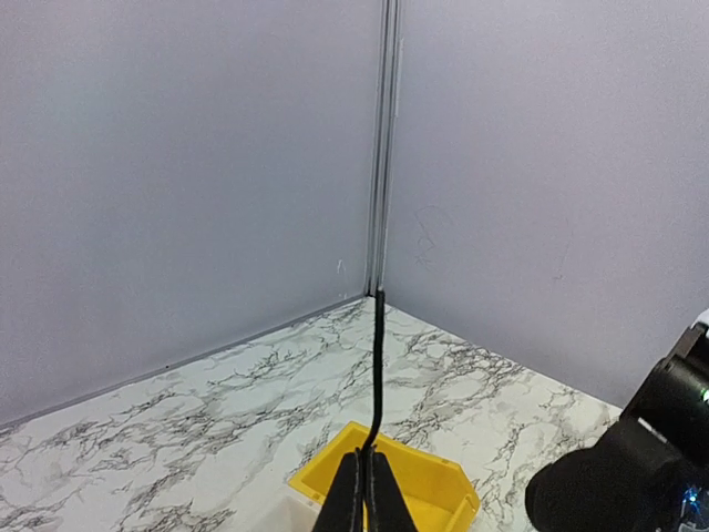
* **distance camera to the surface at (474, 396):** 0.584 meters
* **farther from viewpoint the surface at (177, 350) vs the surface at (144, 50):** The surface at (177, 350)
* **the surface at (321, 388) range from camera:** 0.594 meters
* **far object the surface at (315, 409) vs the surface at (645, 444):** The surface at (315, 409)
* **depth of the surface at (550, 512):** 0.148 meters
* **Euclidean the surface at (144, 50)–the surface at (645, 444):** 0.696 meters
